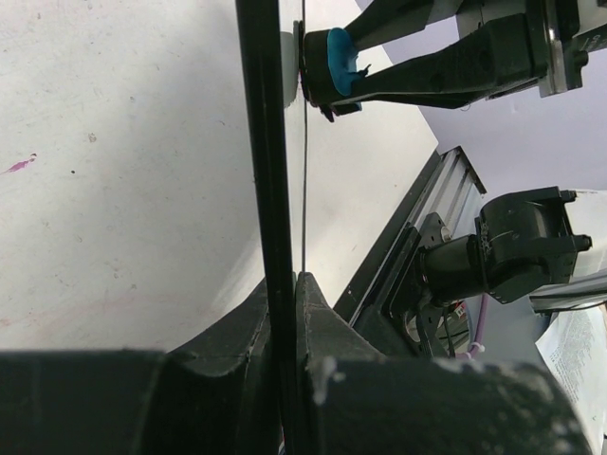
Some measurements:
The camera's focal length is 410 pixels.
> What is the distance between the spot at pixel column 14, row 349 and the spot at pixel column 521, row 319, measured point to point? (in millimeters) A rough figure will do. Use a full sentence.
The estimated distance from the spot at pixel column 521, row 319 to the spot at pixel column 14, row 349 is 650 mm.
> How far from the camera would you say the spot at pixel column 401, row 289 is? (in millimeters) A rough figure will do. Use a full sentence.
The depth at the spot at pixel column 401, row 289 is 404 mm.
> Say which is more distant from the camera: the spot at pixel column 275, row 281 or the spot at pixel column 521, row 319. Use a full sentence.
Ranking the spot at pixel column 275, row 281 and the spot at pixel column 521, row 319 by depth, the farther comes out as the spot at pixel column 521, row 319.
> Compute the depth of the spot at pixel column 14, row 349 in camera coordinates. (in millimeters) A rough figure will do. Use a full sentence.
The depth of the spot at pixel column 14, row 349 is 178 mm.
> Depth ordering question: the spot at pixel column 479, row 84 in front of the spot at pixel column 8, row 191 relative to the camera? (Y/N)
Y.
